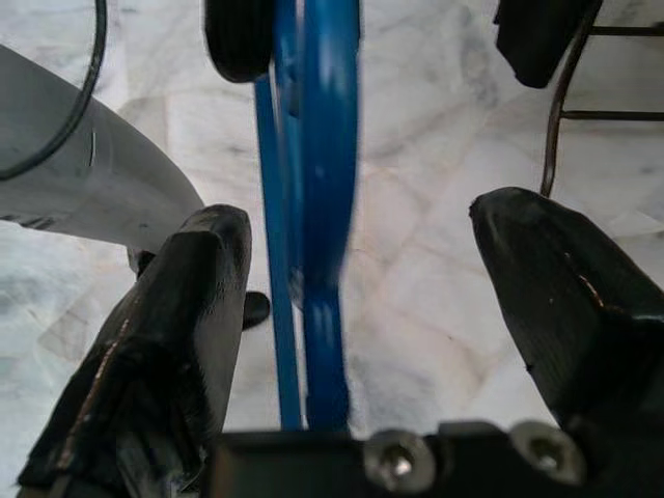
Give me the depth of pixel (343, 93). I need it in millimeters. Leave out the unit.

76

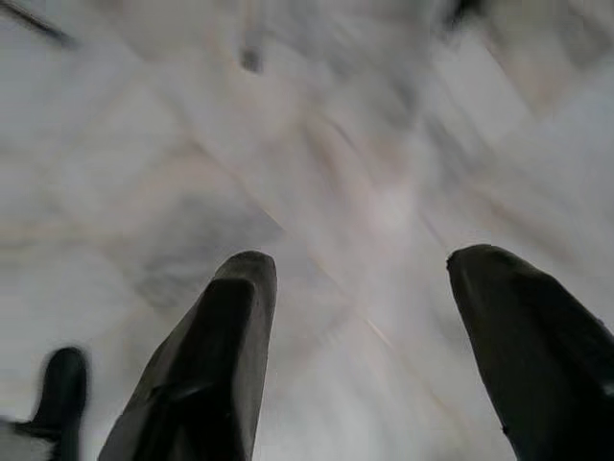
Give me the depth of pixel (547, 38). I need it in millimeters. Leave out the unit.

801

